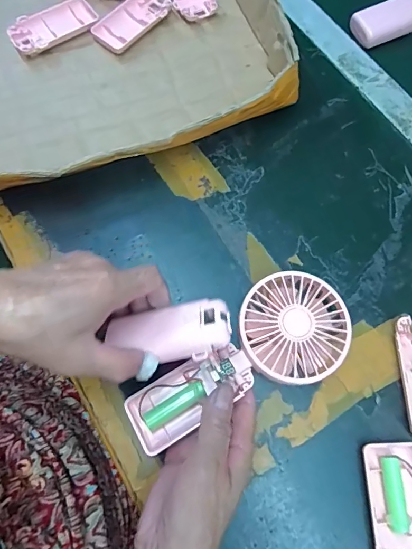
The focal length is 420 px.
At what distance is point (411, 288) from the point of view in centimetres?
37.6

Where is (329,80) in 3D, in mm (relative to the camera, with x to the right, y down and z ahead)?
(139, -218, 439)

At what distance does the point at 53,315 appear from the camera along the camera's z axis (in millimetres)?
262

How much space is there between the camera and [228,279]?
38.1 cm

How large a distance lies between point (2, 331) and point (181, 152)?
0.248 m

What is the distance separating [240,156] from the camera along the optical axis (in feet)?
1.364

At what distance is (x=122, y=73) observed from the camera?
0.453 metres

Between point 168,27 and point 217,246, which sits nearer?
point 217,246

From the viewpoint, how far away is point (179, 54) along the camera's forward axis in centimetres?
45.8

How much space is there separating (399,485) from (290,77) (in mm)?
361

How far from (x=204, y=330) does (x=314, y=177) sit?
0.209 metres

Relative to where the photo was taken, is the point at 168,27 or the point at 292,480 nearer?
the point at 292,480

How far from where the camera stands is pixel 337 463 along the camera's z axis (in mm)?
336

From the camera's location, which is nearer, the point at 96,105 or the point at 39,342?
the point at 39,342

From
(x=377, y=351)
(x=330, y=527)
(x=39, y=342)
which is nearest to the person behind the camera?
(x=39, y=342)

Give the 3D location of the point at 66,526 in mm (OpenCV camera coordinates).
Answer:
(-100, 182, 331)

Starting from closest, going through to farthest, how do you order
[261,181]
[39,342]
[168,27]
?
[39,342] → [261,181] → [168,27]

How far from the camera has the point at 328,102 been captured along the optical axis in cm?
43.2

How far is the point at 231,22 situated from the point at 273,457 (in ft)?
1.519

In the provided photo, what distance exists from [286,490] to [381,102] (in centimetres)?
39.0

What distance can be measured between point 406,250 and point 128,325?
265mm

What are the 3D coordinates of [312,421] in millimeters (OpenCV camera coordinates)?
(87, 117, 345)

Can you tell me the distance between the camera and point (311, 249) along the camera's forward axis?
388mm
